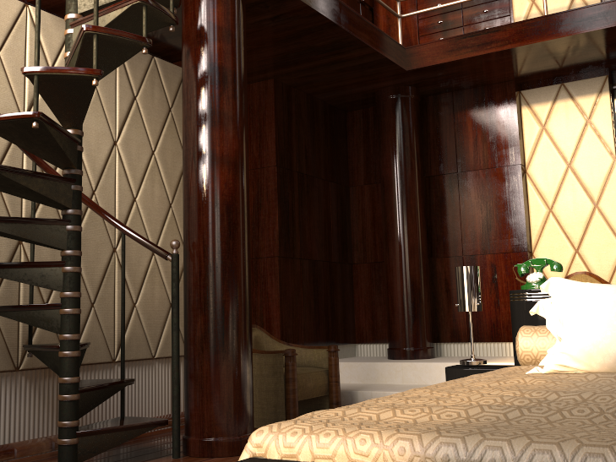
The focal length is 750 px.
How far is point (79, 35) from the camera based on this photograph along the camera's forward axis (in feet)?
9.15

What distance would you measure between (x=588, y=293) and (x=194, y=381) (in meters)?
1.74

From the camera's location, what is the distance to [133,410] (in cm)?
405

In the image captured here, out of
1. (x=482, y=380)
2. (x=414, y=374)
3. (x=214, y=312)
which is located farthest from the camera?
(x=414, y=374)

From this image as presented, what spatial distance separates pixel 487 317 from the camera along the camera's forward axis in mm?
5258

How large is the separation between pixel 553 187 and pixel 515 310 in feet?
7.76

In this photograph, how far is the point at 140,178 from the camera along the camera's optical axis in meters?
4.22

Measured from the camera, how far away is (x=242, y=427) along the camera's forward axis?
328 cm

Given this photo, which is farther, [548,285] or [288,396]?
[288,396]

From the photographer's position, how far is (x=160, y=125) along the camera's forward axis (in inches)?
173

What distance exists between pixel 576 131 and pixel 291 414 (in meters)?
2.83

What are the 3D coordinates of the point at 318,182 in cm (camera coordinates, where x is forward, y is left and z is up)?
(549, -8, 35)

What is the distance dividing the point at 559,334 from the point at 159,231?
261 centimetres

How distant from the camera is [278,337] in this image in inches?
192

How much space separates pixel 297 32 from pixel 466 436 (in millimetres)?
3419

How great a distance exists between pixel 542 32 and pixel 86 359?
10.7 ft

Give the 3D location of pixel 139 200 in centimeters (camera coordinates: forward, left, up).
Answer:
(420, 95, 17)

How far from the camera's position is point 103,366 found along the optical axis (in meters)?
3.89

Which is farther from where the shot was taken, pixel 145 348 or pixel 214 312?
pixel 145 348

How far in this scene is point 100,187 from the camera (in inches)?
156

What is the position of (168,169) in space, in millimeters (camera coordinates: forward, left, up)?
(4428, 828, 367)

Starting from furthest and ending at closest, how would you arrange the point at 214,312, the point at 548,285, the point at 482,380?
1. the point at 214,312
2. the point at 548,285
3. the point at 482,380

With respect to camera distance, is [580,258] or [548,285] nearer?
[548,285]
